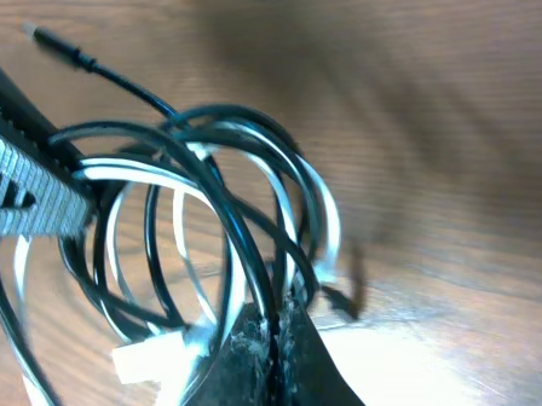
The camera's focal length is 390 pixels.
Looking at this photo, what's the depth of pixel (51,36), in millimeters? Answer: approx. 381 mm
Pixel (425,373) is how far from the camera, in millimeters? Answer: approx. 195 mm
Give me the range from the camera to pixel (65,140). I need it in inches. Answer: approx. 5 in
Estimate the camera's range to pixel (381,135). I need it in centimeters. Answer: approx. 22 cm
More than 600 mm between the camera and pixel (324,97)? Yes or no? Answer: no
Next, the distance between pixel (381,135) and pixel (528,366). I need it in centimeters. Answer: approx. 13 cm
